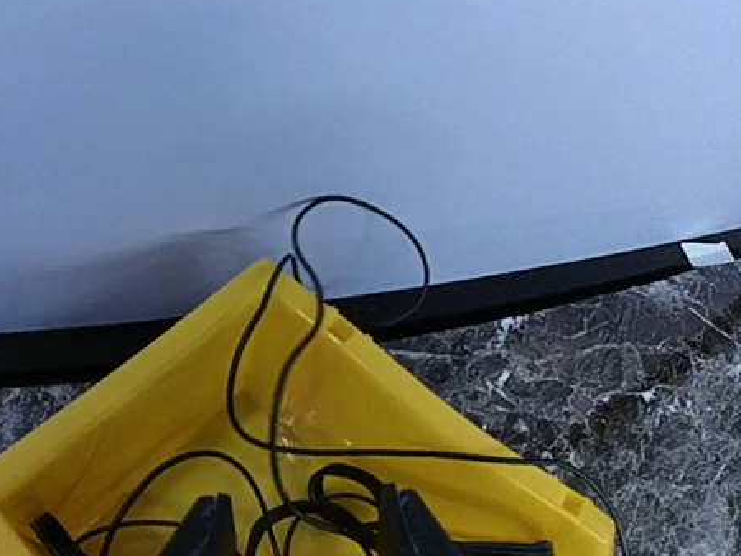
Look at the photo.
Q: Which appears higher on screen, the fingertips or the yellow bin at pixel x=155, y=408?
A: the yellow bin at pixel x=155, y=408
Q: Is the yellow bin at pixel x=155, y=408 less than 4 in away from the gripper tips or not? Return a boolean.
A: true
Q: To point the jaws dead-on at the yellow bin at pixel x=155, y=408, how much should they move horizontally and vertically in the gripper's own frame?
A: left by 1.7 in / down by 1.1 in
